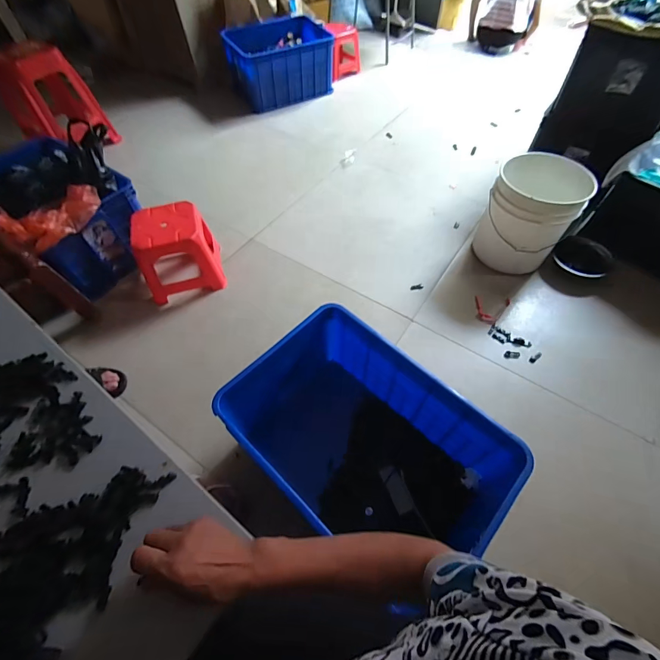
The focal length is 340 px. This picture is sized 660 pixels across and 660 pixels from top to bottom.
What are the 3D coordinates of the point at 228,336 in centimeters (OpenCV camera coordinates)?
(-38.6, 2.3, 130.9)

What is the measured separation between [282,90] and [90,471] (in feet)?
8.254

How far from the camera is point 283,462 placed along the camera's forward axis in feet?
3.125

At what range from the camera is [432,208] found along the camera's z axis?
1683 mm

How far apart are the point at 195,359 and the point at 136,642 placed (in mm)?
956

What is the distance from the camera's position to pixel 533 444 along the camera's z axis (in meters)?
1.057

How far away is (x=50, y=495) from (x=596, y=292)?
1713 mm

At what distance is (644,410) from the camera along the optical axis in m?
1.081

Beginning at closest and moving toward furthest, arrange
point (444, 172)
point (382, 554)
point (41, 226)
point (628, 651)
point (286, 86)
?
point (628, 651) < point (382, 554) < point (41, 226) < point (444, 172) < point (286, 86)

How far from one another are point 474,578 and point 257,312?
1.169 metres

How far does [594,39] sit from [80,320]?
88.54 inches

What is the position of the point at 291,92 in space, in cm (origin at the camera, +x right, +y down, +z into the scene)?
(-25.7, -160.8, 229.7)

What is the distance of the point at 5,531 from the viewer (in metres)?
0.431

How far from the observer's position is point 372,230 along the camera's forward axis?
5.126ft

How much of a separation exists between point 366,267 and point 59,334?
46.11 inches

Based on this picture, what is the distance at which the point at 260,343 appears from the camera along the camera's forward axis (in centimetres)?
132.5

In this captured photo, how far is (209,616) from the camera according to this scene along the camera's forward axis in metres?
0.390

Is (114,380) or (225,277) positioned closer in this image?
(114,380)

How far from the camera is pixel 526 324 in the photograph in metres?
1.268

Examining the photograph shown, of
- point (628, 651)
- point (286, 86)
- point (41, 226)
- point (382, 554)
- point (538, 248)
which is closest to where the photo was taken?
point (628, 651)

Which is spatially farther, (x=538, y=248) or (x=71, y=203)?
(x=538, y=248)

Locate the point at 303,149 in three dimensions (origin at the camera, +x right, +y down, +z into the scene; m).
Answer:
(-0.152, -1.056, 1.986)

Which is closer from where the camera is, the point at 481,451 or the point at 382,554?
the point at 382,554
